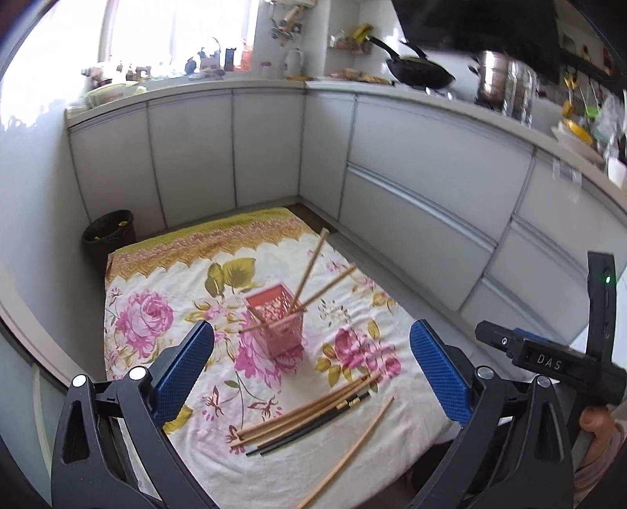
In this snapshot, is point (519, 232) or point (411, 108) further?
point (411, 108)

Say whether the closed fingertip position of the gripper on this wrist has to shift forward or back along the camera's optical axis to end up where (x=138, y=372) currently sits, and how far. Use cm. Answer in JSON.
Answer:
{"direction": "back", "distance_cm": 6.7}

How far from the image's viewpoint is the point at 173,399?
7.0 centimetres

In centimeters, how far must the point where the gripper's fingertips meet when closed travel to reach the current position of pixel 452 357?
7.6

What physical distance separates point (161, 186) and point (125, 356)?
87.7 centimetres

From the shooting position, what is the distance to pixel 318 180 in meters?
1.26

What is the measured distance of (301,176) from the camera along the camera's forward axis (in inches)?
54.61

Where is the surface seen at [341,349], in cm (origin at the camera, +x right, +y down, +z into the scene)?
(5.0, 17.2, 41.8)

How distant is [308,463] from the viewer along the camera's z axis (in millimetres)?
248

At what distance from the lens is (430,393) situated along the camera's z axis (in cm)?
33.8

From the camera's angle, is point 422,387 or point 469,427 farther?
point 422,387

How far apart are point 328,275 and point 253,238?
242mm

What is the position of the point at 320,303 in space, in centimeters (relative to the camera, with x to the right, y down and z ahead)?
(1.4, 10.0, 50.6)

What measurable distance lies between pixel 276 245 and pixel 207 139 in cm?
71.9

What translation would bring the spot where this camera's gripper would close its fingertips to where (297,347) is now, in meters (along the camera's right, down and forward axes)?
(-0.029, 0.131, 0.285)

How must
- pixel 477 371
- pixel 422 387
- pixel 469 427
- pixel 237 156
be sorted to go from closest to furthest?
1. pixel 469 427
2. pixel 477 371
3. pixel 422 387
4. pixel 237 156

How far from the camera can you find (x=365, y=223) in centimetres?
107.5

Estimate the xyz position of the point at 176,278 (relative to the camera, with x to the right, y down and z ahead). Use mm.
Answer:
(-328, 54, 509)

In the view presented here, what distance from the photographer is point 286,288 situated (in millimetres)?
397

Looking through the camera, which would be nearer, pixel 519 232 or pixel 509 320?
pixel 519 232

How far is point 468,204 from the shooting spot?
2.100 ft

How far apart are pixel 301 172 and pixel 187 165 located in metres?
0.66

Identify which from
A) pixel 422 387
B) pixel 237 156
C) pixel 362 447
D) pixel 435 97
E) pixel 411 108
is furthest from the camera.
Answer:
pixel 237 156

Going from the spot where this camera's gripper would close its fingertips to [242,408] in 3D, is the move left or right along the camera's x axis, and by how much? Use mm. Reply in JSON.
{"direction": "left", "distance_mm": 110}

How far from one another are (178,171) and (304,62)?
47.50 inches

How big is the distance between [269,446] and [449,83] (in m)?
1.35

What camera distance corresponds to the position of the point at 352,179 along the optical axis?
1.05 metres
